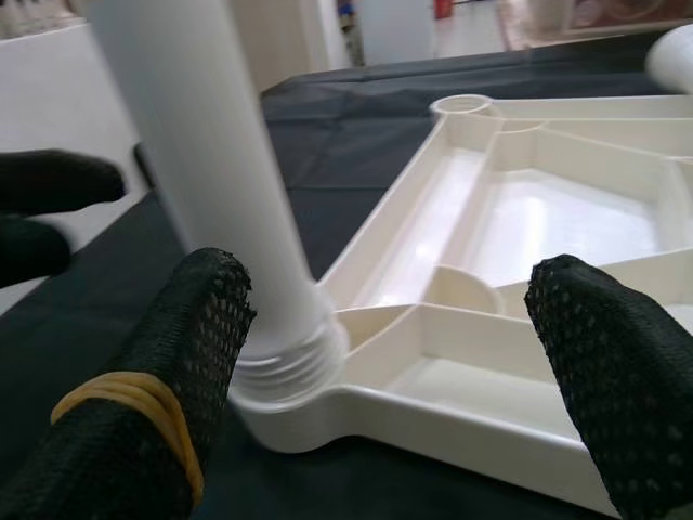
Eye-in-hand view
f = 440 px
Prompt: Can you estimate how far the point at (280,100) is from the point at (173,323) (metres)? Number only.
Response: 0.80

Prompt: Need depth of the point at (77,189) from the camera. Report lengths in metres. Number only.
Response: 0.20

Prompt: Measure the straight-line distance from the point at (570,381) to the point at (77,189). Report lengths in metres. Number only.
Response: 0.22

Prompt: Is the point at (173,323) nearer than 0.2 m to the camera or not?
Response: Yep.

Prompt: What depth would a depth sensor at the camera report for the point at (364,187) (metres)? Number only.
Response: 0.42

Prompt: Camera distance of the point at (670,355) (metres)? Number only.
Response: 0.06

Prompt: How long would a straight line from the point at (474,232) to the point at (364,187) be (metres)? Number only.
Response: 0.14

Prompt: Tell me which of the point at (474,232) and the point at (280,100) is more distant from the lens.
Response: point at (280,100)

